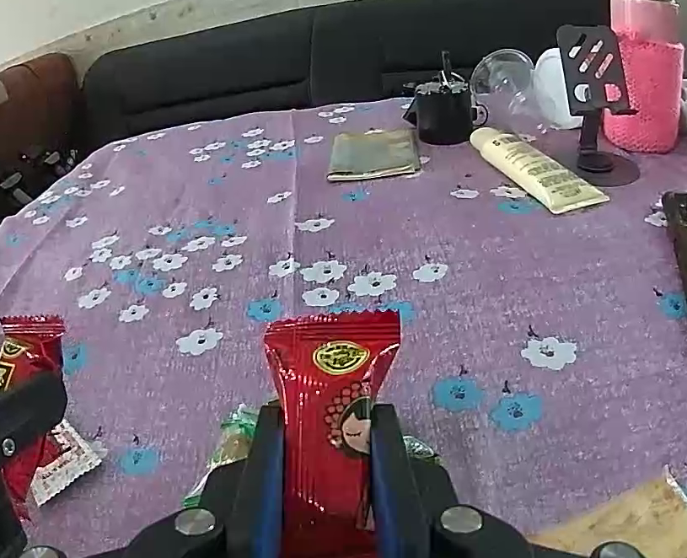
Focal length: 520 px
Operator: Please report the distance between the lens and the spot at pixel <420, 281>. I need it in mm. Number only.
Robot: 302
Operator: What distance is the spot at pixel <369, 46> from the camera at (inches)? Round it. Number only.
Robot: 54
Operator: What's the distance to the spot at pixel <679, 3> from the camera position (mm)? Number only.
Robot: 1309
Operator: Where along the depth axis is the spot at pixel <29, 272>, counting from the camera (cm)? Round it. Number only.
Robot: 39
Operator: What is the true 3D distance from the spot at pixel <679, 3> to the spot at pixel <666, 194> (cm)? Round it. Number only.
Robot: 161
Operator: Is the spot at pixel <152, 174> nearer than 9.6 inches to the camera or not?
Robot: No.
